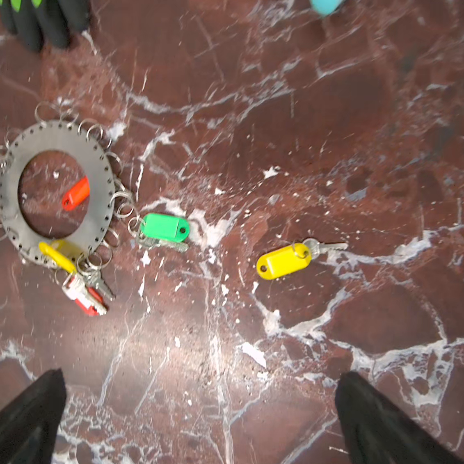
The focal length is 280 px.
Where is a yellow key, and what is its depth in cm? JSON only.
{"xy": [287, 260], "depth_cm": 24.7}
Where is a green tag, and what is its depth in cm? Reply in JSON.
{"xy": [167, 227], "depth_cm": 26.5}
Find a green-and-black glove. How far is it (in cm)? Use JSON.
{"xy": [41, 3], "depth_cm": 26.3}
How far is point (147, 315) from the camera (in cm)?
27.6
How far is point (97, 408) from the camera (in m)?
0.286
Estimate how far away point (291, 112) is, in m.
0.251
